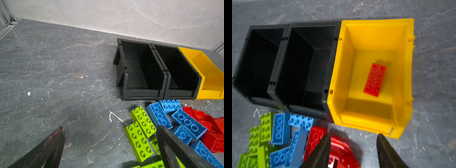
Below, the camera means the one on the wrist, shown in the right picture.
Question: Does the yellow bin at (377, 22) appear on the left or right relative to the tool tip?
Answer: right

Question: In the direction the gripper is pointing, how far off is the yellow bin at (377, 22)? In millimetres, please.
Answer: ~120 millimetres

